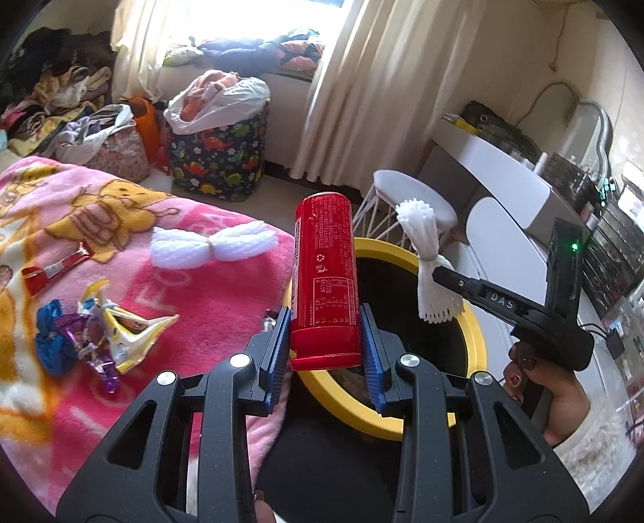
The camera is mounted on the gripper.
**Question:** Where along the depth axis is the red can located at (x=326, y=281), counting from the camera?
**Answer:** That's 10.3 centimetres.

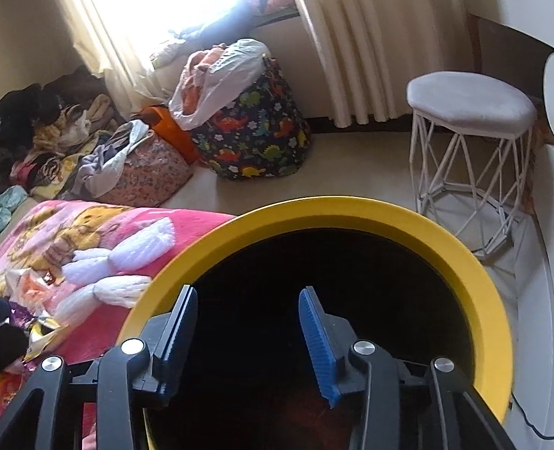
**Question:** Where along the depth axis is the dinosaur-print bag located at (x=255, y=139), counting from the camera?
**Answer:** That's 111.4 centimetres.

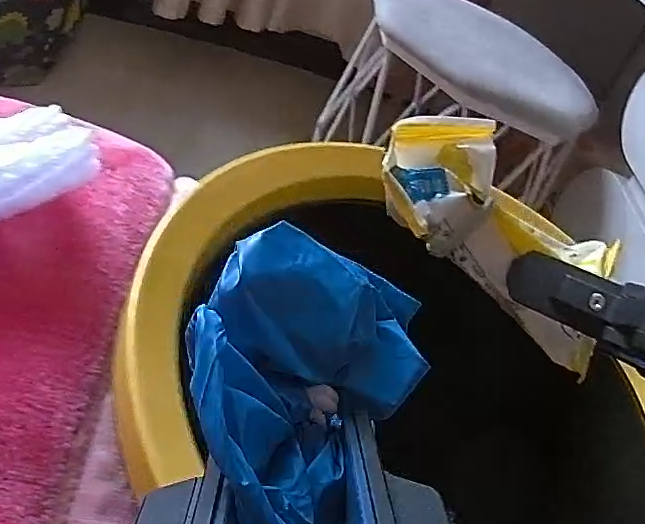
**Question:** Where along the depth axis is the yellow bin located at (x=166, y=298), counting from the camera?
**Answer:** That's 19.9 centimetres.

